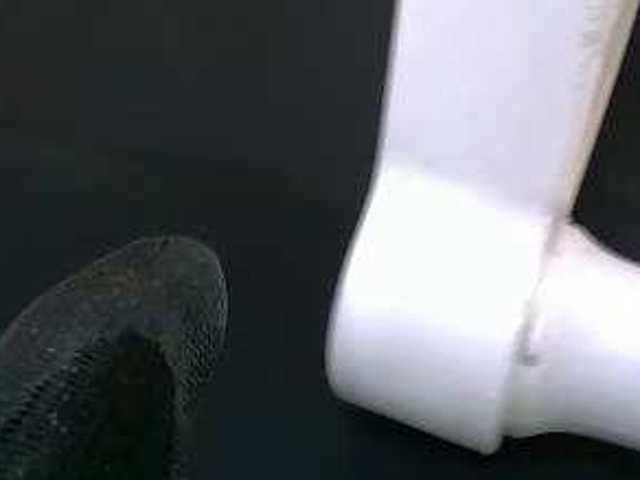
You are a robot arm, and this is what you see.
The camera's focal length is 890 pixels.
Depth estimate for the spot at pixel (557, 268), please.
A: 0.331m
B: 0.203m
B
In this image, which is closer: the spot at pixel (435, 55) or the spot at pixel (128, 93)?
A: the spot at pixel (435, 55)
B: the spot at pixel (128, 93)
A
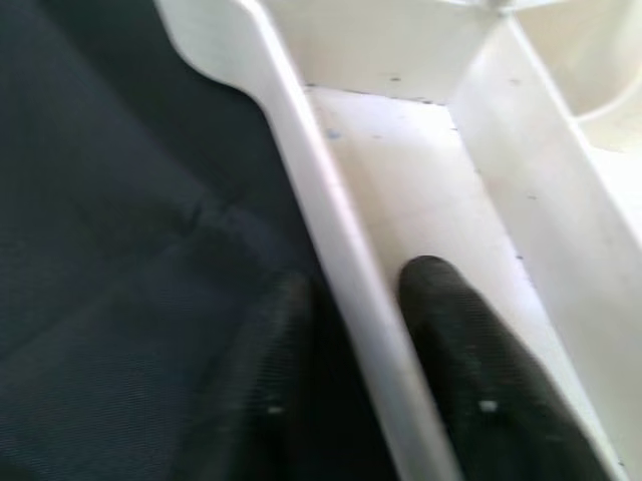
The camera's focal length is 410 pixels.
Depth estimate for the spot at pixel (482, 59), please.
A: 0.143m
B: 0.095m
A
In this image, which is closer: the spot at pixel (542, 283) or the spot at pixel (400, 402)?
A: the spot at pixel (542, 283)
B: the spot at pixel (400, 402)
B
